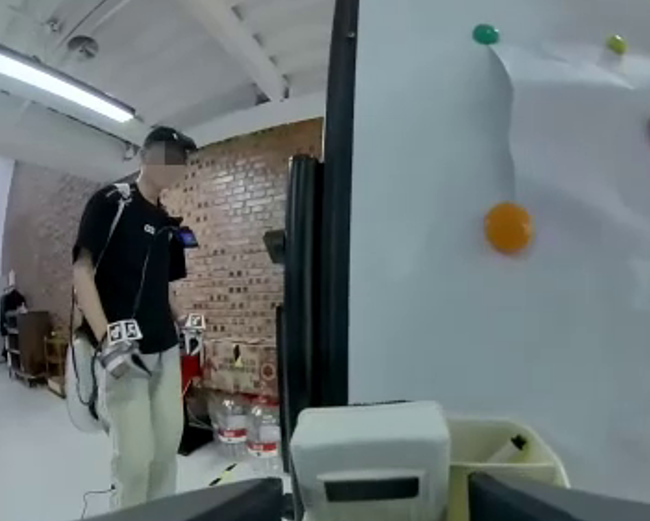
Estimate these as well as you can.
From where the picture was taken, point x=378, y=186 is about 18.9 centimeters away.
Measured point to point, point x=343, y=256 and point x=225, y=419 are 208.7 centimeters apart.
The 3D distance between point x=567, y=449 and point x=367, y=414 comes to 18.1 centimeters.
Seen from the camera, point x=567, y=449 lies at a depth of 12.2 centimeters.
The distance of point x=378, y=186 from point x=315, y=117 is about 215.8 centimeters.
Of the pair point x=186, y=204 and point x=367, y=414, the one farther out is point x=186, y=204.
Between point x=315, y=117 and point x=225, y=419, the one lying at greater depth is point x=315, y=117.
